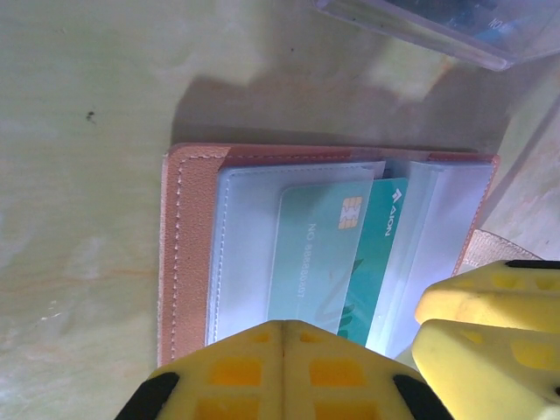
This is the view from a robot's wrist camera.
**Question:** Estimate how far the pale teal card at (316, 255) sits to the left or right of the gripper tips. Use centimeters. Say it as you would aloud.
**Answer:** Right by one centimetre

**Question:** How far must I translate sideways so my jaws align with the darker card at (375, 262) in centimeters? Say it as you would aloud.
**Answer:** Right by three centimetres

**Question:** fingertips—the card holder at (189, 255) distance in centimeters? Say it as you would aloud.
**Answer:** Three centimetres

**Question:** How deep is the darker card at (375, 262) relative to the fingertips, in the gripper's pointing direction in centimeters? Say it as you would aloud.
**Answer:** Three centimetres

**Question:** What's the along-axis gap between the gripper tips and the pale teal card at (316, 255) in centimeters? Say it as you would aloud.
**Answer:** Two centimetres

